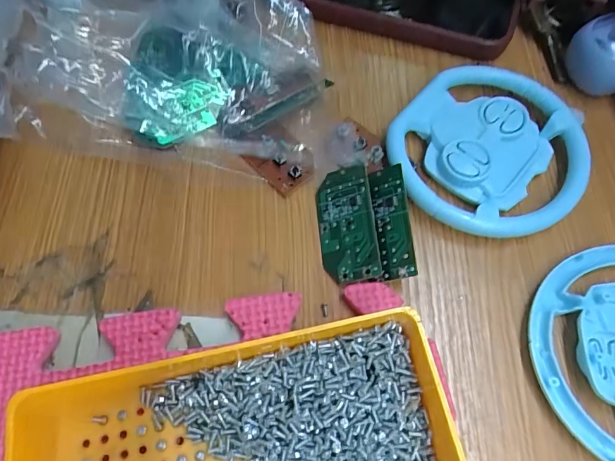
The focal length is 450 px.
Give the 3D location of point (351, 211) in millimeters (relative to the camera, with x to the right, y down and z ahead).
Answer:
(22, -10, 225)

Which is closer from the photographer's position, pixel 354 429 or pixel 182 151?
pixel 354 429

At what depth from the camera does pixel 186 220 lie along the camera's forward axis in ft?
0.768

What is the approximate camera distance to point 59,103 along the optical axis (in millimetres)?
243

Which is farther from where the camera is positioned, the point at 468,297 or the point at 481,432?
the point at 468,297

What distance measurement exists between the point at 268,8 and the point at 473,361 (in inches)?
8.47

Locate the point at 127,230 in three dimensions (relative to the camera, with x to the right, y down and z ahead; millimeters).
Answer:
(-95, 0, 235)

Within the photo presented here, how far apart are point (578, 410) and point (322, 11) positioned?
267 millimetres

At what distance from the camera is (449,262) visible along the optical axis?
8.82 inches

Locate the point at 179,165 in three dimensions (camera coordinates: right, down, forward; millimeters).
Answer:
(-69, -35, 240)

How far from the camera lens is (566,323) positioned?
213 mm

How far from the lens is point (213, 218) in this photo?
0.777ft

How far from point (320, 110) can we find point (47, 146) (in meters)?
0.154

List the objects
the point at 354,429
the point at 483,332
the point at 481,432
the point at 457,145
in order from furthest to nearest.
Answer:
1. the point at 457,145
2. the point at 483,332
3. the point at 481,432
4. the point at 354,429

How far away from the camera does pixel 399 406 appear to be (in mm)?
169

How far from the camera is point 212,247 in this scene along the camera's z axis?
0.232 m

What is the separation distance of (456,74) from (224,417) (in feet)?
0.715

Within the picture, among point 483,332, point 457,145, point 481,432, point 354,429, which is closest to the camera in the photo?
point 354,429

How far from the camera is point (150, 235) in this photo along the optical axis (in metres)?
0.232

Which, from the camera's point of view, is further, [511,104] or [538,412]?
[511,104]

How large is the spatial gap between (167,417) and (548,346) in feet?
0.551

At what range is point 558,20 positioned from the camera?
287 mm

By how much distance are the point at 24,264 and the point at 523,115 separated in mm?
272
